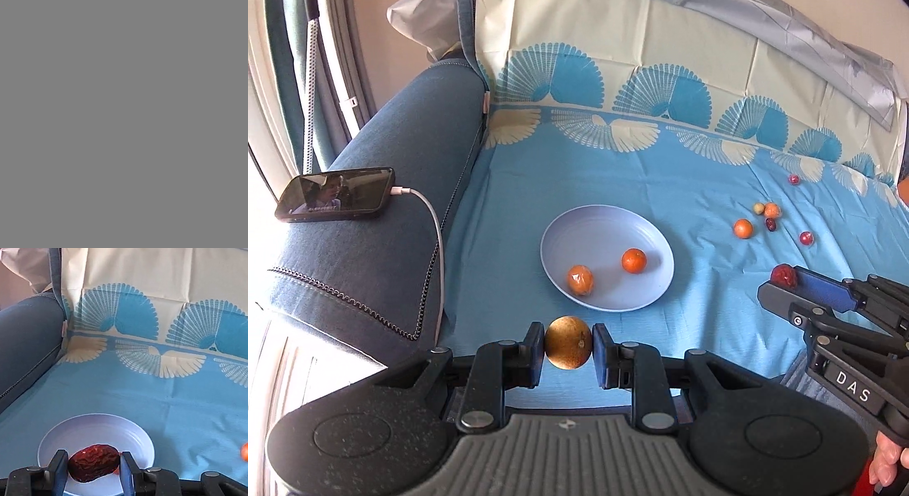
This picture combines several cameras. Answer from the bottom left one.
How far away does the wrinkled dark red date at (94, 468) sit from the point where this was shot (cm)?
12.3

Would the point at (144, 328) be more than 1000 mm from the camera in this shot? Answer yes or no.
no

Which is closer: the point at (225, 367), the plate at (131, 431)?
plate at (131, 431)

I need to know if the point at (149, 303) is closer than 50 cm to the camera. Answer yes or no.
no

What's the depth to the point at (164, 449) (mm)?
463

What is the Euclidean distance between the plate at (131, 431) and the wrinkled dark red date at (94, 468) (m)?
0.362

